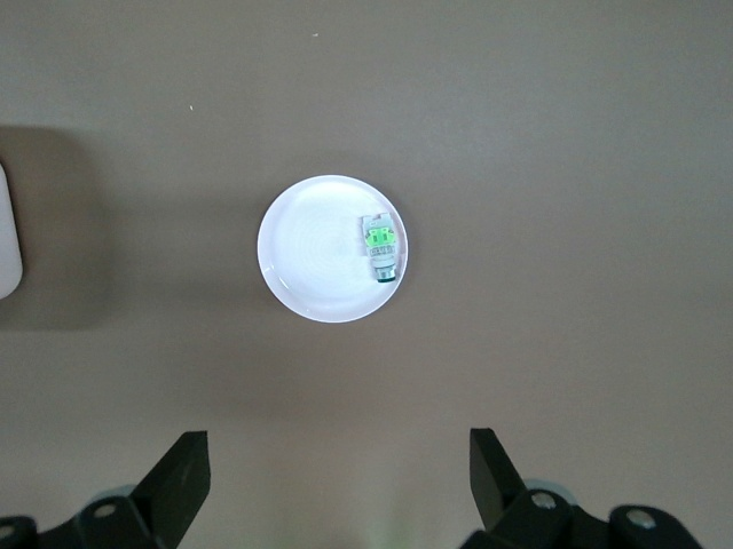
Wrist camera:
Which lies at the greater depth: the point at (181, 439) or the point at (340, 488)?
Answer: point at (340, 488)
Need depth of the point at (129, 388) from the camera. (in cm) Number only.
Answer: 60.4
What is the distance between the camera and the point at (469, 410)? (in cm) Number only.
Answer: 61.7
